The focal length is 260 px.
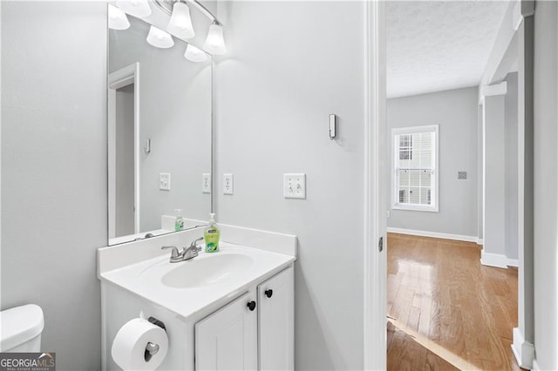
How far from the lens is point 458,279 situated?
2961mm

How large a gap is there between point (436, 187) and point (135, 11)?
16.8 feet

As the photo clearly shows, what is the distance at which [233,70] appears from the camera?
5.03 feet

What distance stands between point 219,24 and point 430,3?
6.23ft

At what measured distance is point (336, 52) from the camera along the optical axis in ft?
3.96

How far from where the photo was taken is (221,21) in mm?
1589

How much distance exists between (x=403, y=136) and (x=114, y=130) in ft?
16.8

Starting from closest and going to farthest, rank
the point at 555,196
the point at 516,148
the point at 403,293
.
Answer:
the point at 555,196, the point at 403,293, the point at 516,148

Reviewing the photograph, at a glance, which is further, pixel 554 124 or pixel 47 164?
pixel 554 124

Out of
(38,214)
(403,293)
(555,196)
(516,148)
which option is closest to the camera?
(38,214)

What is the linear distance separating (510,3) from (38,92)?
3.30 metres

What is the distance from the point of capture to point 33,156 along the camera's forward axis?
0.91 meters

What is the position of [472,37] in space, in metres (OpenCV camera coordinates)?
(2.08, -1.58, 2.80)

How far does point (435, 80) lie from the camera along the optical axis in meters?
4.12

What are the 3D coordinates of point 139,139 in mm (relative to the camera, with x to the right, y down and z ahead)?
(-683, -225, 1282)

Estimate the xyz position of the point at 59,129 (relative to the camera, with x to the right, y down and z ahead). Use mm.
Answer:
(-813, -208, 967)

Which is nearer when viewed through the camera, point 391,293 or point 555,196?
point 555,196

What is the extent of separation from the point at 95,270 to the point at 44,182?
1.29ft

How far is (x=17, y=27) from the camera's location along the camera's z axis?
87 centimetres

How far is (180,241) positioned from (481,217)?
4851 mm

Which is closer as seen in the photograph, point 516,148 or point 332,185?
point 332,185

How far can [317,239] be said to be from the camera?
1263 millimetres

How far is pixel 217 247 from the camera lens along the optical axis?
1402mm
